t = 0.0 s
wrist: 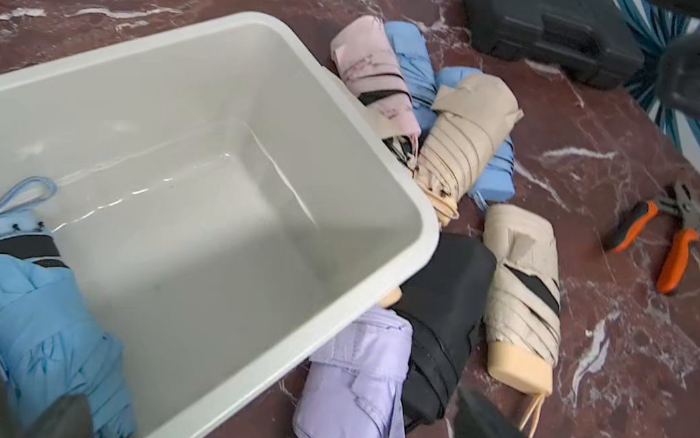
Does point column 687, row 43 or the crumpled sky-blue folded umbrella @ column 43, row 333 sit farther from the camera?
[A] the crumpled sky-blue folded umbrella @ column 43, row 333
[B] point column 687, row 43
[A]

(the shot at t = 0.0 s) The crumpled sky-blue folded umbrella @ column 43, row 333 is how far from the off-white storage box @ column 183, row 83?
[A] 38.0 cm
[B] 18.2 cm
[B]

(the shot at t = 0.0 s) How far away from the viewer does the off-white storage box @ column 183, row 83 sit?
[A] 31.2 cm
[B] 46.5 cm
[A]

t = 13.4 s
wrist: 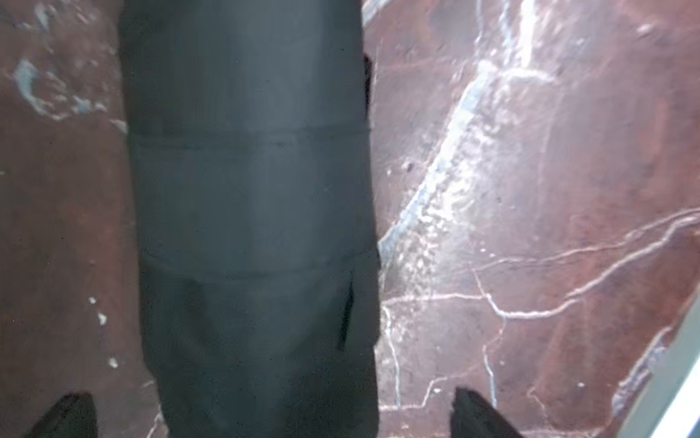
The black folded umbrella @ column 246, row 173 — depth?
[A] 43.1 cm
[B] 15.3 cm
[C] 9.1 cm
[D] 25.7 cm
[C]

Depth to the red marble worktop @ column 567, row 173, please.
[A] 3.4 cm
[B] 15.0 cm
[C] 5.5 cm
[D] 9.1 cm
[B]

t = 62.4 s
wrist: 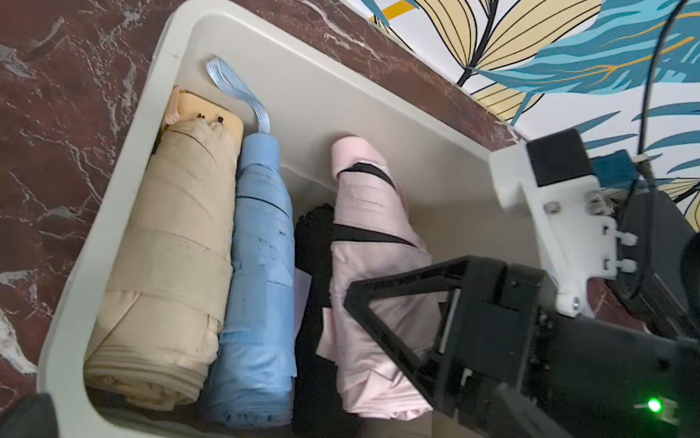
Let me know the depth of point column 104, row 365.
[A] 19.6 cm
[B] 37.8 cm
[A]

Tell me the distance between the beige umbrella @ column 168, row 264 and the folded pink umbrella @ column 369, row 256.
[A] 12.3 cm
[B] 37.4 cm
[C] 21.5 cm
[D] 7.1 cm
[A]

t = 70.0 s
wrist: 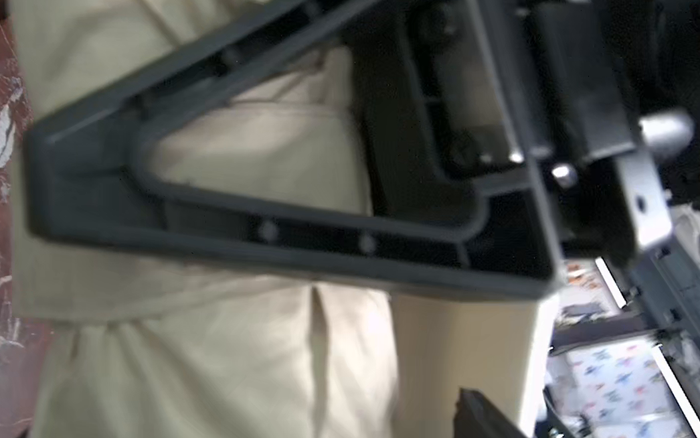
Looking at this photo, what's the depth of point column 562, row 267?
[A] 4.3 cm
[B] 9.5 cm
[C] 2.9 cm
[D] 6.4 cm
[B]

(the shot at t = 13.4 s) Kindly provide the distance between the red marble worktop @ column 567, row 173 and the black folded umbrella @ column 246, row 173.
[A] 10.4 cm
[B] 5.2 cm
[A]

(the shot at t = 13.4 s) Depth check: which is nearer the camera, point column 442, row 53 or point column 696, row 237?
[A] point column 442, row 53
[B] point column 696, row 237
[A]

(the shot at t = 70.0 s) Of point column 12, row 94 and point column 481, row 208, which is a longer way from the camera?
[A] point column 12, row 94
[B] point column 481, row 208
[A]

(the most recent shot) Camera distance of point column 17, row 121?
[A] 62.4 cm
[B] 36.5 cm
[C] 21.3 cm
[B]

